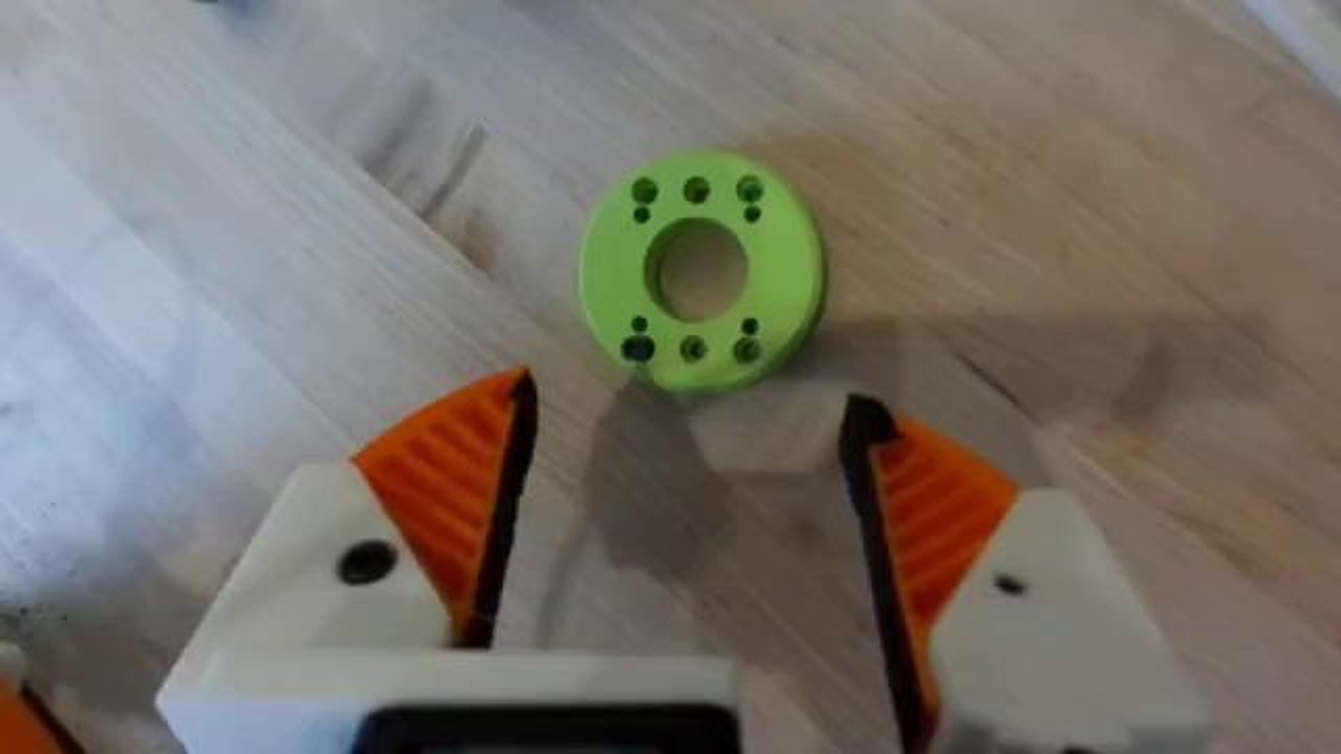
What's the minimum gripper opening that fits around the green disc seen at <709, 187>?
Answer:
8.7 centimetres
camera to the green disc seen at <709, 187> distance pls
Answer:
27.8 centimetres
